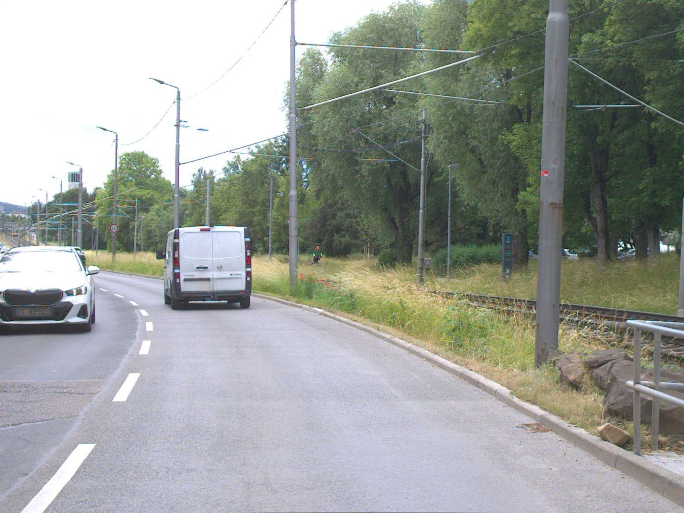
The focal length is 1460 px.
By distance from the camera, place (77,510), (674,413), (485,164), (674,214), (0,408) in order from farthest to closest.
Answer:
(485,164), (674,214), (0,408), (674,413), (77,510)

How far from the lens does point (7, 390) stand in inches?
590

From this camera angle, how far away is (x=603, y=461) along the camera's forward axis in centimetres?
1008

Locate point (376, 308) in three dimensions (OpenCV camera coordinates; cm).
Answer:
(68, 100, 2866)

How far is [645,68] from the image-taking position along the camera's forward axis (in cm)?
5561

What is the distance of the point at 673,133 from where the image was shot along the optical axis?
48369mm

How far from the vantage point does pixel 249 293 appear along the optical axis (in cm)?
3340

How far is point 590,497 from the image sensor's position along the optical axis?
348 inches

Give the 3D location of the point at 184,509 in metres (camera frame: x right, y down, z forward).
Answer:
(-0.90, 1.44, 8.39)

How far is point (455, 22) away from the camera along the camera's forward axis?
249ft

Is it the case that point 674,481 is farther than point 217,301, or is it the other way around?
point 217,301

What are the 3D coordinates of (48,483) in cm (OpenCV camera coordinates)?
(-186, 143, 931)

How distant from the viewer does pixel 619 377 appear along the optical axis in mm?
11553

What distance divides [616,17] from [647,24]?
26.0 feet

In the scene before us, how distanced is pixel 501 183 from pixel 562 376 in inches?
2453

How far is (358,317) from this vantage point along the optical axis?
28.4 metres

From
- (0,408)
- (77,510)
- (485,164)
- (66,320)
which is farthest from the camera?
(485,164)

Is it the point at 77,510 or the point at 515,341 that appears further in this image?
the point at 515,341

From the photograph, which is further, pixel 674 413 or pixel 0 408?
pixel 0 408

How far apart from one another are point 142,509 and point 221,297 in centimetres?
2491

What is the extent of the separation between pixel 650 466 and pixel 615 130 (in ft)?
156

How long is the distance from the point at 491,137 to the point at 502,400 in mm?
61018

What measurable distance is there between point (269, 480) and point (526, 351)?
27.0 ft
